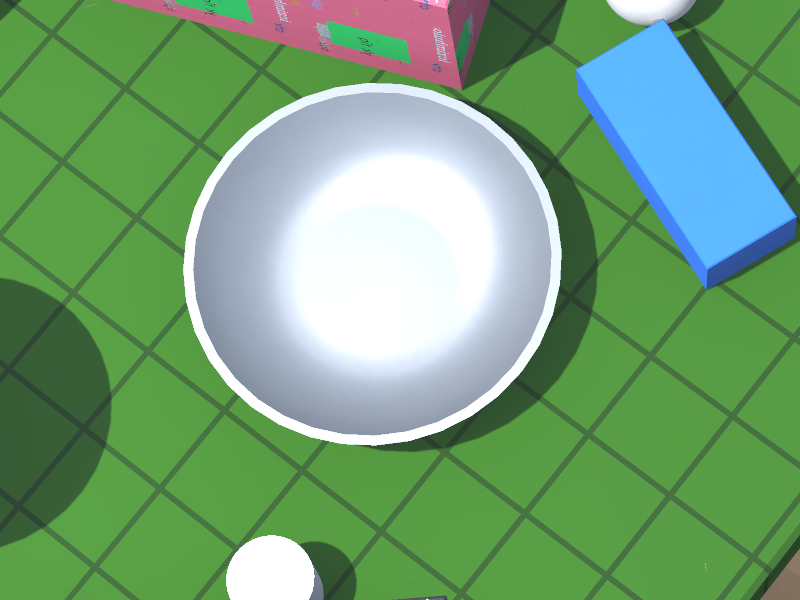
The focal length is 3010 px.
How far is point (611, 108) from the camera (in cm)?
90.5
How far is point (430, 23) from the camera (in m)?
0.89
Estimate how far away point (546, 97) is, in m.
0.93
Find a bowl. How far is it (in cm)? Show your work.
Position in the image: (372, 264)
Edges: (203, 348), (541, 179)
Apparent size = √((541 − 203)² + (348 − 179)²) = 378 px
Real size ≈ 11.3 cm
Distance = focal length × real size / apparent size = 3010 × 11.3 / 378 = 90.0 cm
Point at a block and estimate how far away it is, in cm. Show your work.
Position in the image: (685, 154)
Edges: (616, 46), (755, 260)
Apparent size = √((755 − 616)² + (260 − 46)²) = 255 px
Real size ≈ 7.7 cm
Distance = focal length × real size / apparent size = 3010 × 7.7 / 255 = 90.9 cm
